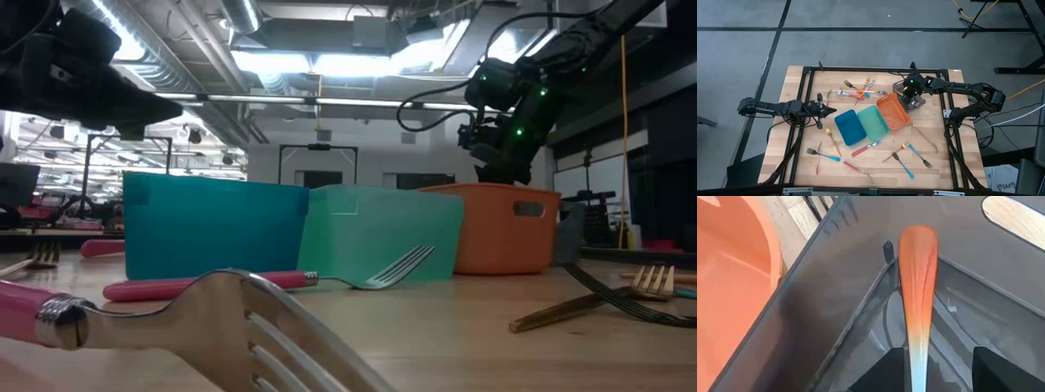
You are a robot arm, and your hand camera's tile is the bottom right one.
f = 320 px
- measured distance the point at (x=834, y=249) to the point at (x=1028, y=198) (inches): 2.8
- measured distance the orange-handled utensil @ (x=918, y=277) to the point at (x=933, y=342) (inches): 1.5
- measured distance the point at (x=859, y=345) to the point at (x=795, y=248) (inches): 2.7
